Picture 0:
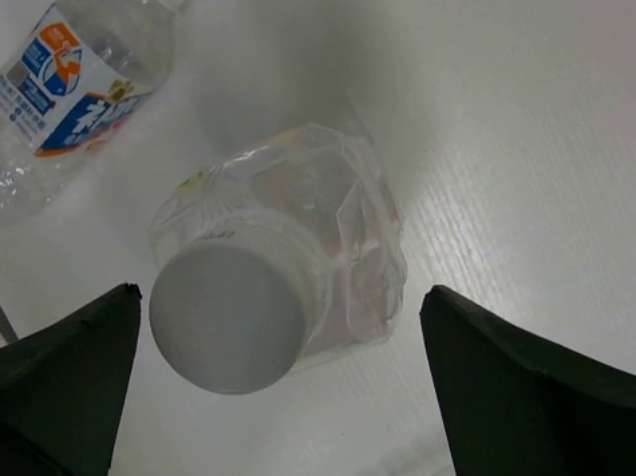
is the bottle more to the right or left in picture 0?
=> left
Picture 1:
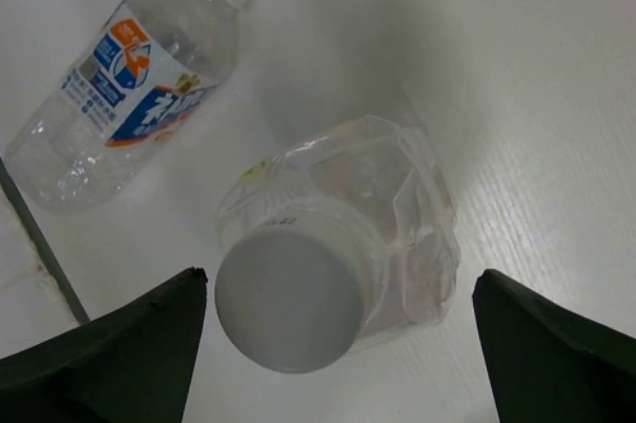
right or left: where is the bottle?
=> left
